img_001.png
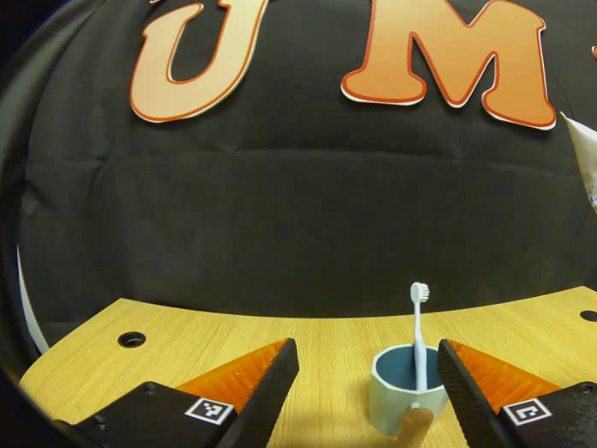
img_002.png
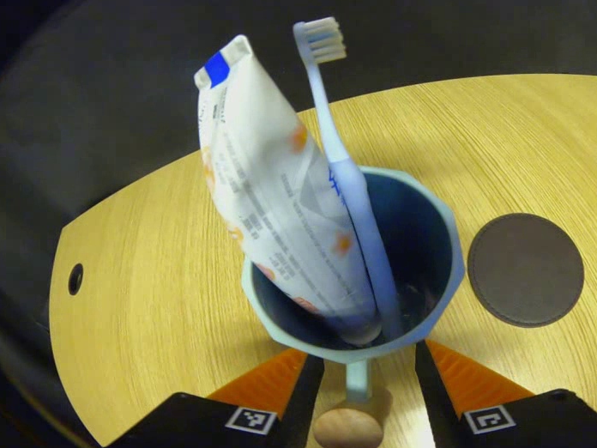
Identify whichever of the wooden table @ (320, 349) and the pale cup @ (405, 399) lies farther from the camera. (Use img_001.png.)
the wooden table
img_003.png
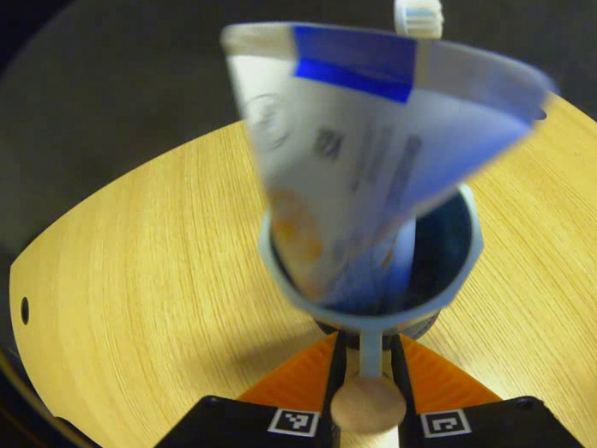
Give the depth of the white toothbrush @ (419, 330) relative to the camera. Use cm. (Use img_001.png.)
24.6 cm
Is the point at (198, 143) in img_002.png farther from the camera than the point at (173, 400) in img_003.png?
yes
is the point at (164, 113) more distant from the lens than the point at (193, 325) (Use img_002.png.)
yes
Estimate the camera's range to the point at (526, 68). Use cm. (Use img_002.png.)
22.2 cm
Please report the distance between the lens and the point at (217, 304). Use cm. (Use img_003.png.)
27.3 cm
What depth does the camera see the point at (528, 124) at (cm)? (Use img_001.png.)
31.0 cm
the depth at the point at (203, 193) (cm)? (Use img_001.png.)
44.0 cm
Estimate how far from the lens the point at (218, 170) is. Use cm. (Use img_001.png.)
42.4 cm
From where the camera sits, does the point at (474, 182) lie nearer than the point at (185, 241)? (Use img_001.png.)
yes
